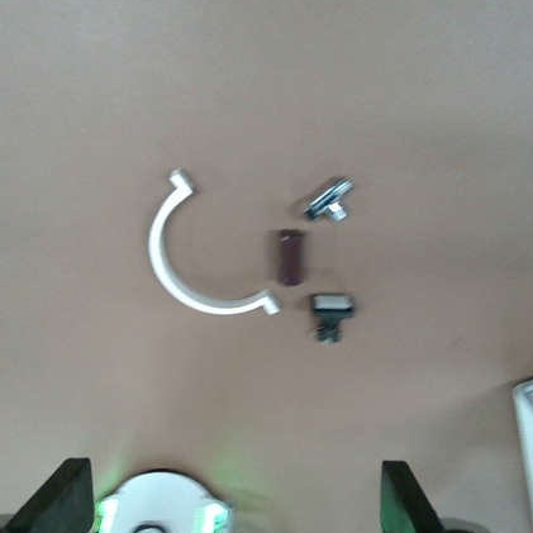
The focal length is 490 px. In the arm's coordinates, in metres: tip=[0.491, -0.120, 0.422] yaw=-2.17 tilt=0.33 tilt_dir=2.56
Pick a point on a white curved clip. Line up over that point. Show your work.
White curved clip: pixel (191, 298)
Where the gripper would land: (253, 205)
Error right in the image ≈ -0.078 m
Error up in the image ≈ -0.108 m
Image right, in the arm's axes = (cos(yaw), sin(yaw)) = (cos(-2.17), sin(-2.17)) = (-0.564, -0.826)
Image up, in the arm's axes = (-sin(yaw), cos(yaw)) = (0.826, -0.564)
Move = error right × image right + error up × image up = -0.078 × (-0.564, -0.826) + (-0.108) × (0.826, -0.564) = (-0.045, 0.125) m
New position = tip + move = (0.491, -0.120) + (-0.045, 0.125) = (0.446, 0.005) m
Distance to move = √((-0.045)² + 0.125²) = 0.133 m
Already lined up (within 0.02 m)? 0.133 ≥ 0.02, so no
